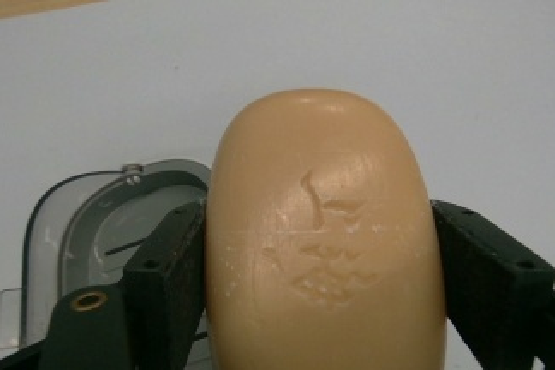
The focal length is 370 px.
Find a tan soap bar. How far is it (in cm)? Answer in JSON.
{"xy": [326, 307], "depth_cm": 7.5}
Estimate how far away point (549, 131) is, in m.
0.255
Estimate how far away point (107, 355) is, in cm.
5.4
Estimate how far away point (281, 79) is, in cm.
26.4
